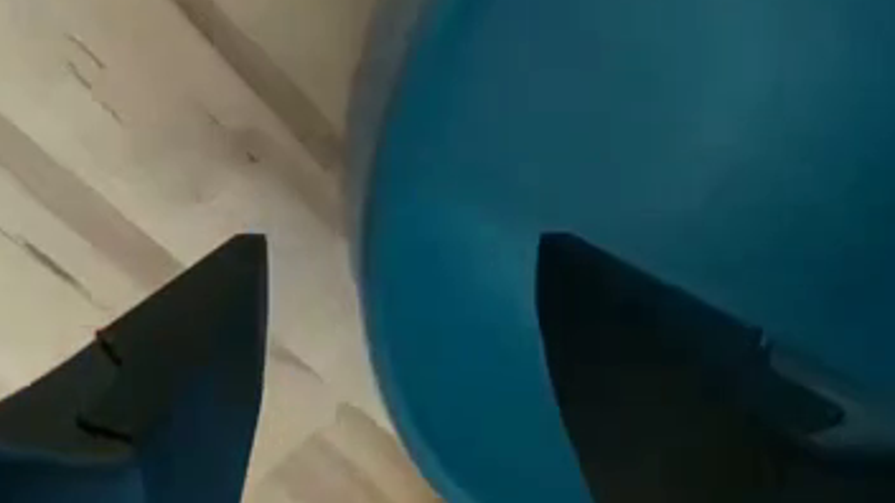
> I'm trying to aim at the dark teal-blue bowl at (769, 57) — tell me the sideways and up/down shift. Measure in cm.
8.9 right; 0.6 up
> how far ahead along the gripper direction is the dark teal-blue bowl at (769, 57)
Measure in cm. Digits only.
8.7
